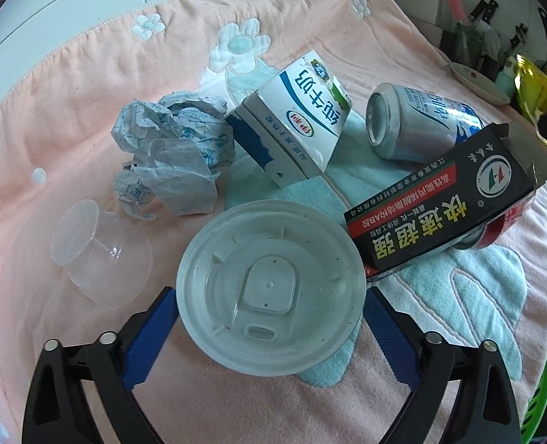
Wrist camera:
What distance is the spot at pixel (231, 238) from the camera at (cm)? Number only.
13.2
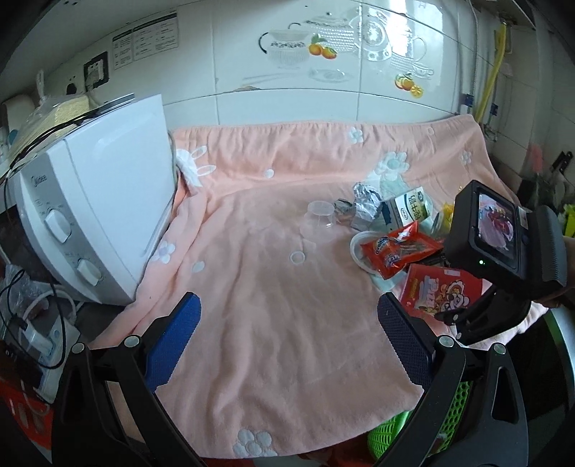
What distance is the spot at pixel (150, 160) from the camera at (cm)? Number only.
29.7
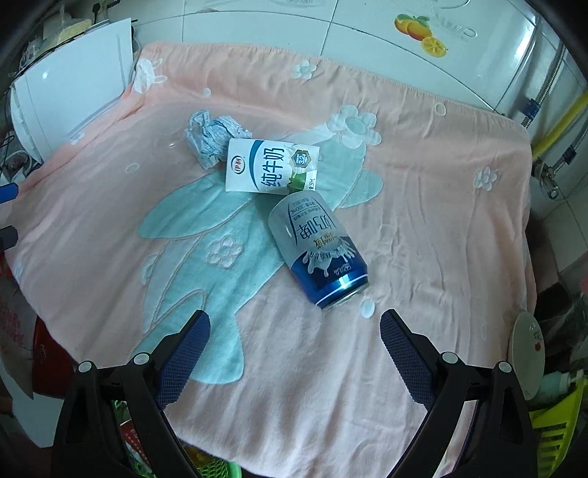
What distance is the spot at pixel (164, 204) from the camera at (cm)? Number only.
25.0
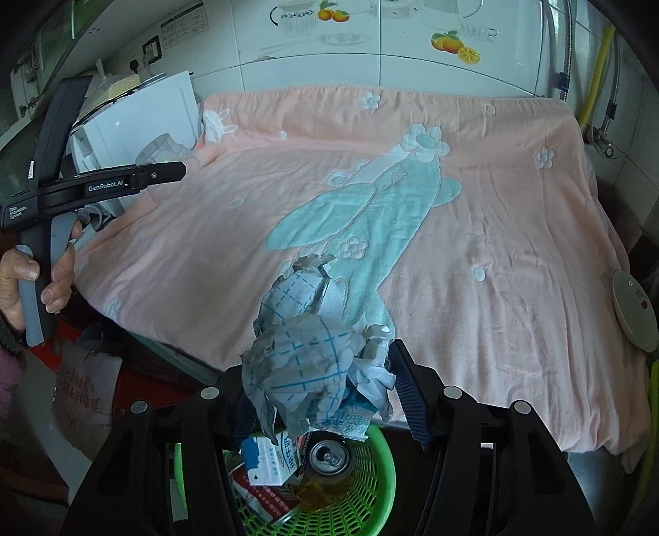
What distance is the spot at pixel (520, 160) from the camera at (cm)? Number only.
34.1
